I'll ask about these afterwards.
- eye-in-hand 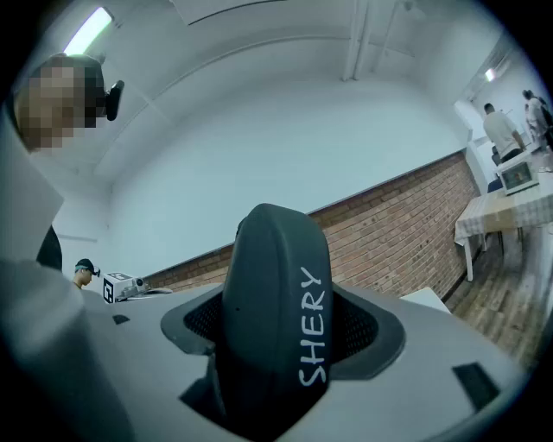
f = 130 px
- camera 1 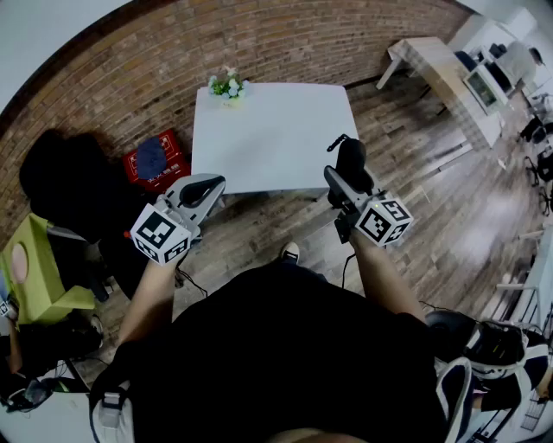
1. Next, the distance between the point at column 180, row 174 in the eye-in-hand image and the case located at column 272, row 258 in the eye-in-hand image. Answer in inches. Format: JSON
{"value_in": 55.4}
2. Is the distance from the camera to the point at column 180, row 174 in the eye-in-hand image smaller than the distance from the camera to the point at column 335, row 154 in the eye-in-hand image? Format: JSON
{"value": false}
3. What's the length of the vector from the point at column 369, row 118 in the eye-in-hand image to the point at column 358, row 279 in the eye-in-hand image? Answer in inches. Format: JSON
{"value_in": 57.3}
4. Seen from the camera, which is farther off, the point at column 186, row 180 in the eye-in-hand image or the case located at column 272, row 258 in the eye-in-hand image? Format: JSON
{"value": "point at column 186, row 180 in the eye-in-hand image"}
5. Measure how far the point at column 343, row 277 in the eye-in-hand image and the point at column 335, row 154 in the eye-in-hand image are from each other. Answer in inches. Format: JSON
{"value_in": 36.4}
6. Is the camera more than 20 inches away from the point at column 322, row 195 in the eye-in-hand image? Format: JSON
{"value": true}
